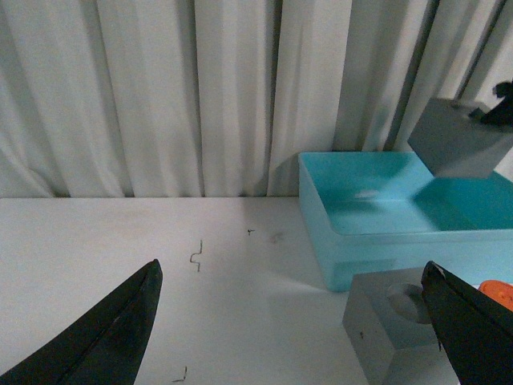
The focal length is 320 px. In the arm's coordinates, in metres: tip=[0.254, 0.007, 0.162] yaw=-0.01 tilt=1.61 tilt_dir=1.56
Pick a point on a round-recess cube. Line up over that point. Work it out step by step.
Round-recess cube: pixel (393, 322)
Spot straight below the gripper: below the image
Gap right in the image ≈ 0.125 m
Gap up in the image ≈ 0.125 m
Image right, in the arm's axes = (cos(yaw), sin(yaw)) = (cos(-0.01), sin(-0.01)) = (1.000, -0.010)
Image up, in the arm's axes = (-sin(yaw), cos(yaw)) = (0.010, 1.000)
Move = gap right × image right + gap up × image up = 0.125 × (1.000, -0.010) + 0.125 × (0.010, 1.000) = (0.126, 0.124) m
Target = tip + move = (0.254, 0.007) + (0.126, 0.124) = (0.380, 0.131) m
Distance to move = √(0.126² + 0.124²) = 0.177 m
Lined up already (within 0.02 m)? 0.177 ≥ 0.02, so no
